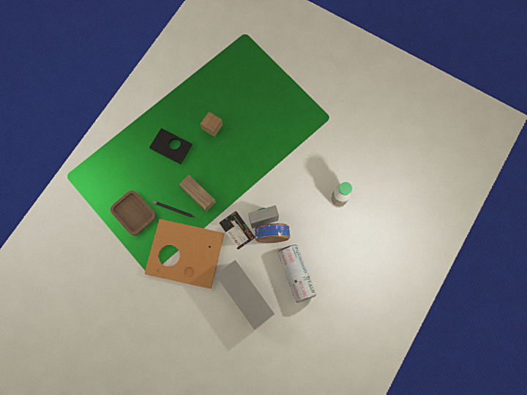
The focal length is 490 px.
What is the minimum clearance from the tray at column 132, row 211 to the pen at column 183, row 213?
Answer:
11 mm
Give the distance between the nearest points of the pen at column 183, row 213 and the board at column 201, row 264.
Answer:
22 mm
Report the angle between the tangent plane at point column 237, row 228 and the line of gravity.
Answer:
90°
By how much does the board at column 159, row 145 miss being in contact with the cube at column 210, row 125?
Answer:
50 mm
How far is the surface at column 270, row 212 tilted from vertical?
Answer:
90°
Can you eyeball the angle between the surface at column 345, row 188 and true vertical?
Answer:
90°
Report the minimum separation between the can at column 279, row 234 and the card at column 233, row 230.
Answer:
18 mm
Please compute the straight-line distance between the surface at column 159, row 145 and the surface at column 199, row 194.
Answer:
179 mm
